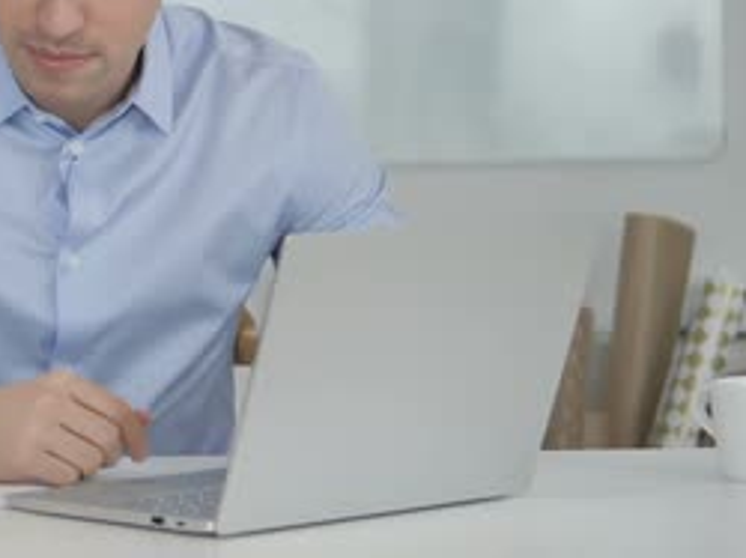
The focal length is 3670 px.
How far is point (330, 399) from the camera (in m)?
2.018
